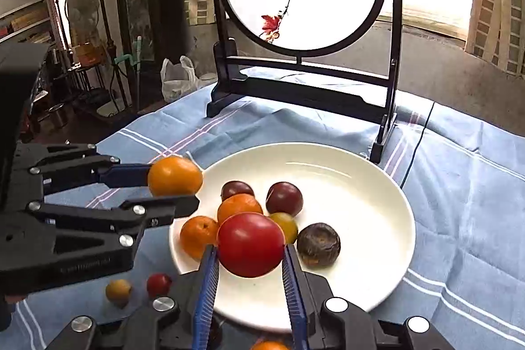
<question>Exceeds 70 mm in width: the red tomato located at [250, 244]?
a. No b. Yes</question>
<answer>a.</answer>
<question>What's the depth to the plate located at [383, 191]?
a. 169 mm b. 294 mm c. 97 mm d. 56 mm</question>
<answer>b.</answer>
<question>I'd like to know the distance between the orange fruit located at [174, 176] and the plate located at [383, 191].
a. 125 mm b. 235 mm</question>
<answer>b.</answer>
